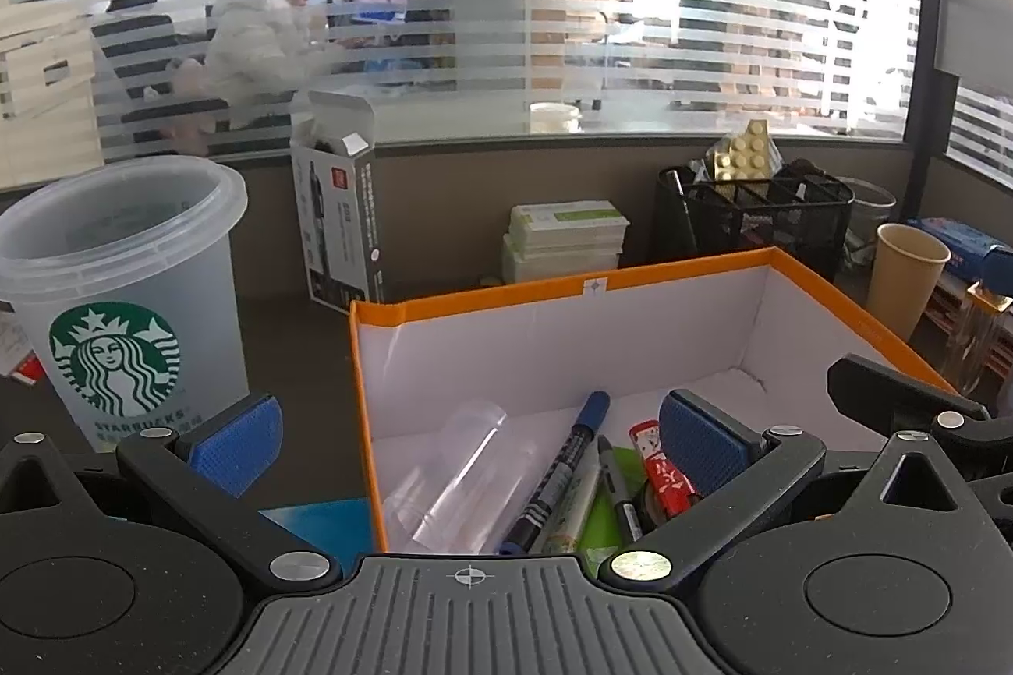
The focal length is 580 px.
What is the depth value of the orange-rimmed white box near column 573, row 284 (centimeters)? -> 33.3 cm.
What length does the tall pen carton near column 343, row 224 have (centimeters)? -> Roughly 17.5 cm.
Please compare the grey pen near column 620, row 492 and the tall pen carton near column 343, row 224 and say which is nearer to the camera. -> That would be the grey pen.
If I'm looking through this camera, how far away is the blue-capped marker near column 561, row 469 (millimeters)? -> Maybe 311 mm.
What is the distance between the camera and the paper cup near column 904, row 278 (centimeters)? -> 39.8 cm.
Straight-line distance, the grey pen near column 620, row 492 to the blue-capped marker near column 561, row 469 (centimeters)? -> About 4.1 cm.
